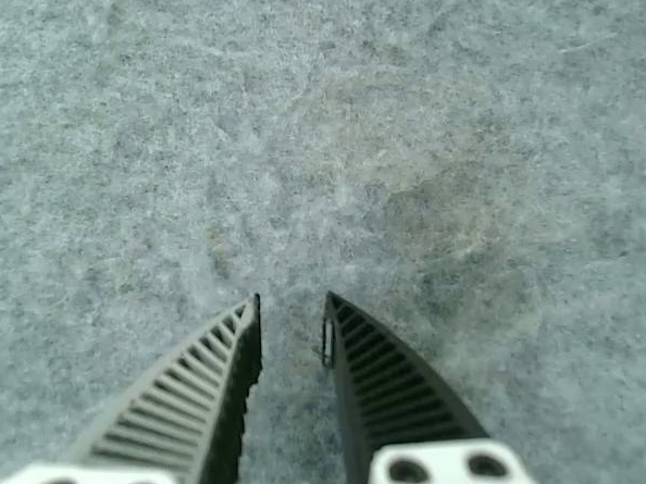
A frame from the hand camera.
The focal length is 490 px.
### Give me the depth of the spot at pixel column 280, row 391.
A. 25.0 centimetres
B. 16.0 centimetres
B

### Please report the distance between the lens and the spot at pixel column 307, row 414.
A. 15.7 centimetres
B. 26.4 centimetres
A

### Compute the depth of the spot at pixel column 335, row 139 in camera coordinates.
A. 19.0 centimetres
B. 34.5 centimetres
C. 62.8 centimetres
A

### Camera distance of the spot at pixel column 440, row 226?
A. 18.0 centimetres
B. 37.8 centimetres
A

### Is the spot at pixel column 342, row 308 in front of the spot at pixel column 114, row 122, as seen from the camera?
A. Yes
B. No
A

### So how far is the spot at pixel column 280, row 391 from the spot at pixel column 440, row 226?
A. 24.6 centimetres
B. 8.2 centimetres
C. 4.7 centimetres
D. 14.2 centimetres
B

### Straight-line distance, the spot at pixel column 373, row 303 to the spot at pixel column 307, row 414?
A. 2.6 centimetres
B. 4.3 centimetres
B

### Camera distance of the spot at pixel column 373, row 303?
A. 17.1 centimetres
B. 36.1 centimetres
A

